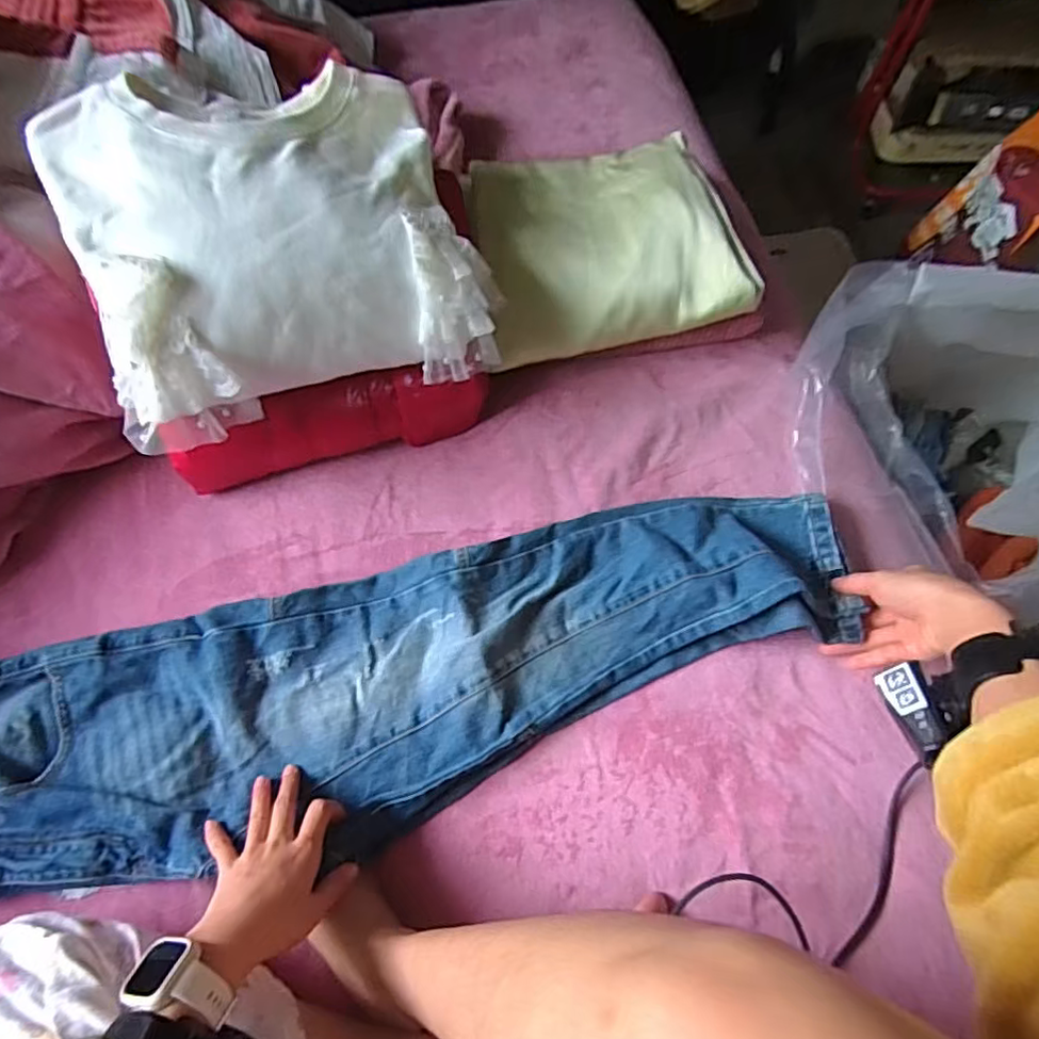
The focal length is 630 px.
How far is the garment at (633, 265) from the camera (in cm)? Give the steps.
Edges: (494, 328), (763, 280)
Real span ≈ 28.5 cm
Span in the image = √((763 - 494)² + (328 - 280)²) = 273 px
Distance from the camera = focal length × real span / span in the image = 630 × 28.5 / 273 = 65.8 cm
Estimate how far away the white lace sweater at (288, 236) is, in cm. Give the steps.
Edges: (95, 81), (219, 443)
Real span ≈ 33.2 cm
Span in the image = √((219 - 95)² + (443 - 81)²) = 383 px
Distance from the camera = focal length × real span / span in the image = 630 × 33.2 / 383 = 54.6 cm
